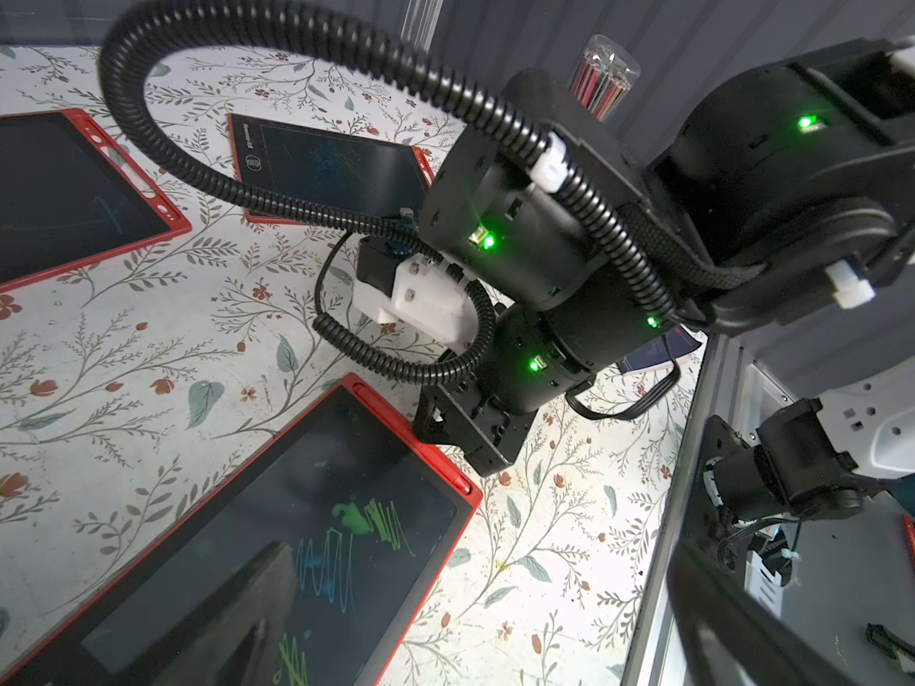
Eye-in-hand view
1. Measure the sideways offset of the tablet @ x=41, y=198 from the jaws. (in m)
0.31 to the left
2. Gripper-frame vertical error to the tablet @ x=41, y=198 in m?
0.05 up
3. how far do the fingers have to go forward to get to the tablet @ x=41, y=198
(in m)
0.23
